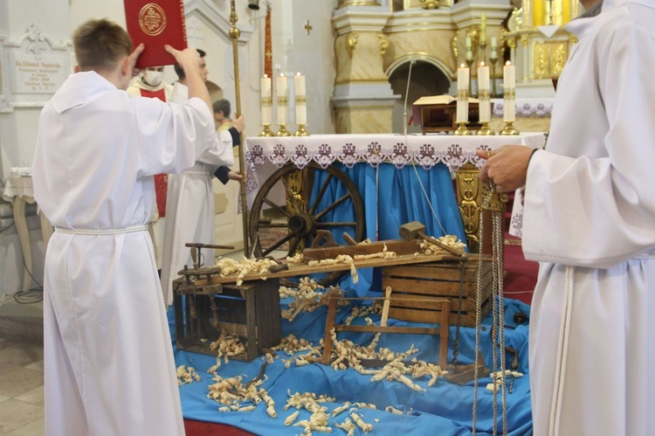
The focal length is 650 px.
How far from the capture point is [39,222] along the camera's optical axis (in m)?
5.71

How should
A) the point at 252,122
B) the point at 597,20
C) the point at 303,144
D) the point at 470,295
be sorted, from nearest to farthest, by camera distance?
the point at 597,20 < the point at 470,295 < the point at 303,144 < the point at 252,122

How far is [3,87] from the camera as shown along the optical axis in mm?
5414

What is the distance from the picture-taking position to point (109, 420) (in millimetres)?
2570

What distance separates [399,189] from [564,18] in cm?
557

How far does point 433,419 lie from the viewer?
3.02 m

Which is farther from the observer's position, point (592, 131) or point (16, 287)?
point (16, 287)

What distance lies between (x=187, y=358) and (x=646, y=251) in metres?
2.94

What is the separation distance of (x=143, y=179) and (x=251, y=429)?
1308 millimetres

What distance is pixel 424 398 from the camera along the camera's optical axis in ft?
10.7

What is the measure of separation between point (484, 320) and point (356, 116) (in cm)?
634

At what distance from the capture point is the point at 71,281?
2.57 m

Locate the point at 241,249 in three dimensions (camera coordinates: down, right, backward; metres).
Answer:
(0.38, -1.04, -7.88)

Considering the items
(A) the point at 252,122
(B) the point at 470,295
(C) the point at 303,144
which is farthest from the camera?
(A) the point at 252,122

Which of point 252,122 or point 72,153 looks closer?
point 72,153

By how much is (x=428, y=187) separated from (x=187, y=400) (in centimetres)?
218

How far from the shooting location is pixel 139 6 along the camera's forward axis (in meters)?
2.94

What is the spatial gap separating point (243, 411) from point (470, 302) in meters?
1.44

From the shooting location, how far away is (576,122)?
1.63 meters

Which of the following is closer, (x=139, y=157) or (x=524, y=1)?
(x=139, y=157)

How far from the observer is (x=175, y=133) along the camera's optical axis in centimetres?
260

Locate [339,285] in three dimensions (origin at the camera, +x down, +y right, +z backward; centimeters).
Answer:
(48, 8, -470)

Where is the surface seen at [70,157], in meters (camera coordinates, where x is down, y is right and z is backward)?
(-0.23, -0.98, -2.48)
